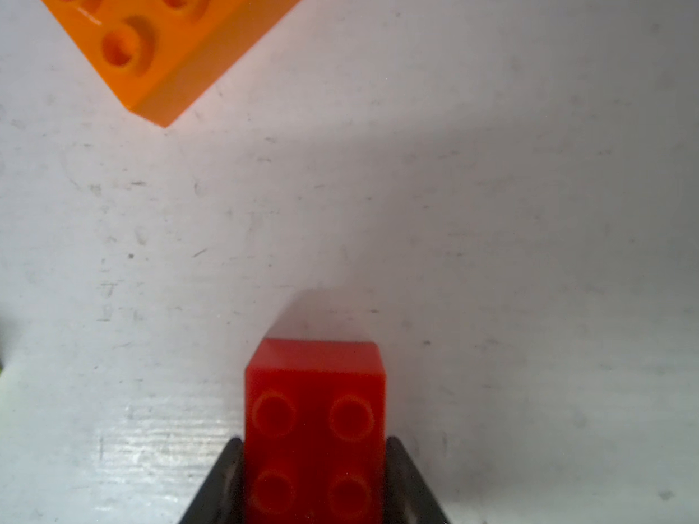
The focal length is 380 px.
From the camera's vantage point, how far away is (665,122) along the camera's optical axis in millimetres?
101

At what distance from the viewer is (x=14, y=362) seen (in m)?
0.100

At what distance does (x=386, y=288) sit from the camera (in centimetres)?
10.2

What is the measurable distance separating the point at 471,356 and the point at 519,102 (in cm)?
6.2

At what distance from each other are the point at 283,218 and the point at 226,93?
0.112 ft

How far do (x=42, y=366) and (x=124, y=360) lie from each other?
0.95 inches

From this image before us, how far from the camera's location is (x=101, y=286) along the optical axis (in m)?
0.098

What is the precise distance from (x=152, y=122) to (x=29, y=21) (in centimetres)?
4.6

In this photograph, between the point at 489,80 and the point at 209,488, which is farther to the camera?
the point at 489,80

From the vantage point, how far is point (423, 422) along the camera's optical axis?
4.23 inches

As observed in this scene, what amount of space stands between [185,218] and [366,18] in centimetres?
6.7

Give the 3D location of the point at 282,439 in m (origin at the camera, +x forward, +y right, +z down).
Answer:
(0.084, -0.015, 0.036)

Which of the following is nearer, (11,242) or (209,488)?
(209,488)

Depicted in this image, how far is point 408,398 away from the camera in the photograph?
10.6 cm

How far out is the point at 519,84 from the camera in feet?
0.321

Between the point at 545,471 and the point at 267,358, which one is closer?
the point at 267,358

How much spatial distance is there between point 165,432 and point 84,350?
31mm

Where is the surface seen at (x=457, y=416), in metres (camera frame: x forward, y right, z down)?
(0.108, 0.028, 0.039)

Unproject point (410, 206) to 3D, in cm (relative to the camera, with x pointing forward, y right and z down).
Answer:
(10.0, 1.5, -1.4)

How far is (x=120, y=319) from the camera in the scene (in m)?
0.100

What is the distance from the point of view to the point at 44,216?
95 millimetres
